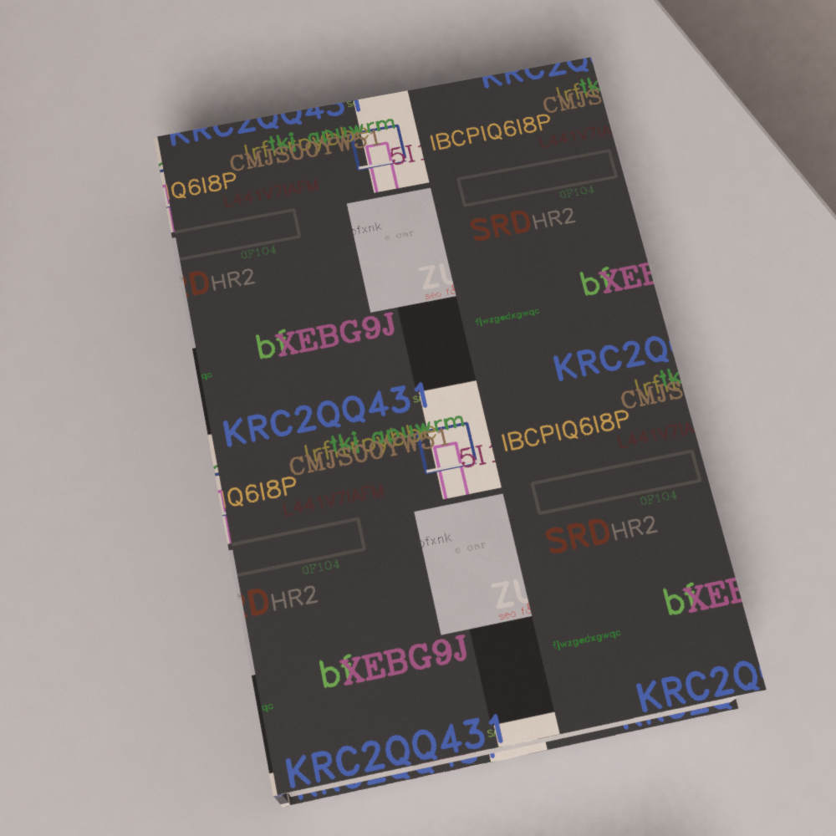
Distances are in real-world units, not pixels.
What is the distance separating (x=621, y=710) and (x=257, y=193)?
161mm

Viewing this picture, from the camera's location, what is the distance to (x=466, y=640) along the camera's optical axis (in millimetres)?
387

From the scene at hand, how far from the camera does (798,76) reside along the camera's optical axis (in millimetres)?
735

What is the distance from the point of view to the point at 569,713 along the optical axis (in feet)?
1.25

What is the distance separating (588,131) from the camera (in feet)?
1.41

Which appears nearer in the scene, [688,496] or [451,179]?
[688,496]

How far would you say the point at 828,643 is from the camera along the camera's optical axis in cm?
42.2

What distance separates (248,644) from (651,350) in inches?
4.90

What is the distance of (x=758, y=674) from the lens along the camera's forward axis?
1.264ft

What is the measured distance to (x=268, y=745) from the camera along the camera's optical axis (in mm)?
379

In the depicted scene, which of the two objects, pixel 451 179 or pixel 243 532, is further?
pixel 451 179

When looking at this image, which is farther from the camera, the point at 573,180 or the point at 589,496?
the point at 573,180

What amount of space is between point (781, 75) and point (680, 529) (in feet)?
1.35

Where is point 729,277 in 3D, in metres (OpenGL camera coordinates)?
(0.087, 0.039, -0.453)

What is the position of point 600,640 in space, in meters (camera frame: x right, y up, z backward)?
(0.044, -0.053, -0.387)

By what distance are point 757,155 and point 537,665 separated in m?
0.17

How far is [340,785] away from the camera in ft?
1.33
